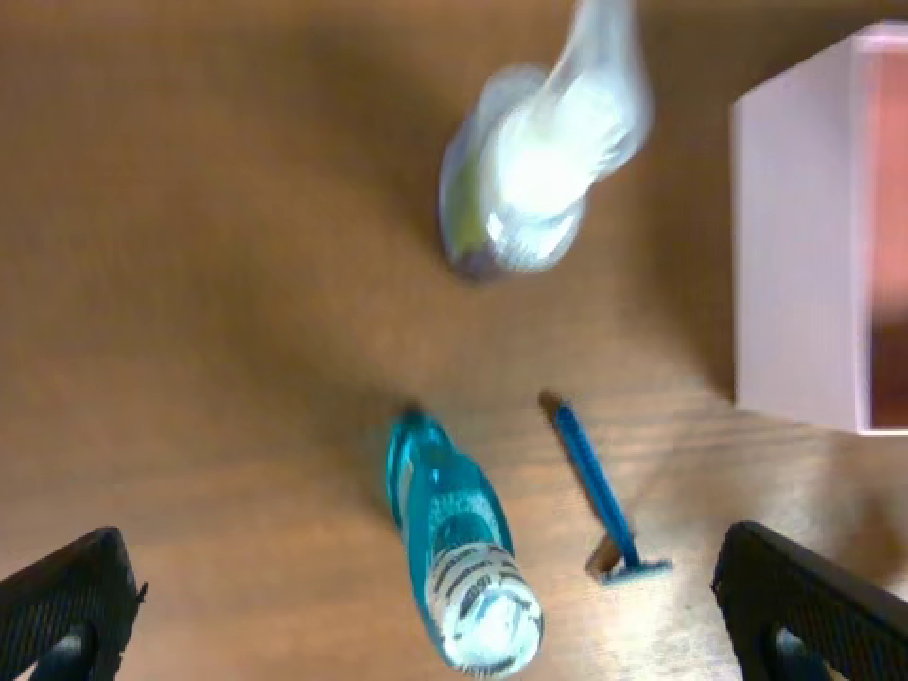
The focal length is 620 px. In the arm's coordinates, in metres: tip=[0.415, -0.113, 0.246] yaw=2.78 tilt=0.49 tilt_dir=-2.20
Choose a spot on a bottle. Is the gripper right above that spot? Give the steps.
Bottle: pixel (475, 598)
Going straight down, the gripper lands at: (368, 405)
Gap right in the picture: about 0.026 m
Gap up in the picture: about -0.040 m
Picture right, in the arm's axes = (cos(yaw), sin(yaw)) = (cos(2.78), sin(2.78)) = (-0.935, 0.354)
Picture up, in the arm's axes = (-sin(yaw), cos(yaw)) = (-0.354, -0.935)
Move = gap right * picture right + gap up * picture up = 0.026 * (-0.935, 0.354) + (-0.040) * (-0.354, -0.935) = (-0.010, 0.047) m
Target = tip + move = (0.415, -0.113) + (-0.010, 0.047) = (0.405, -0.066) m
Distance to move = sqrt((-0.010)^2 + 0.047^2) = 0.048 m
Lined up (within 0.02 m)? 0.048 >= 0.02, so no
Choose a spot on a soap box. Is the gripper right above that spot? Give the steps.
Soap box: pixel (888, 133)
Going straight down, the gripper lands at: (368, 405)
Gap right in the picture: about 0.330 m
Gap up in the picture: about 0.174 m
Picture right, in the arm's axes = (cos(yaw), sin(yaw)) = (cos(2.78), sin(2.78)) = (-0.935, 0.354)
Picture up, in the arm's axes = (-sin(yaw), cos(yaw)) = (-0.354, -0.935)
Move = gap right * picture right + gap up * picture up = 0.330 * (-0.935, 0.354) + 0.174 * (-0.354, -0.935) = (-0.370, -0.046) m
Target = tip + move = (0.415, -0.113) + (-0.370, -0.046) = (0.045, -0.159) m
Distance to move = sqrt((-0.370)^2 + (-0.046)^2) = 0.373 m
Lined up (within 0.02 m)? 0.373 >= 0.02, so no
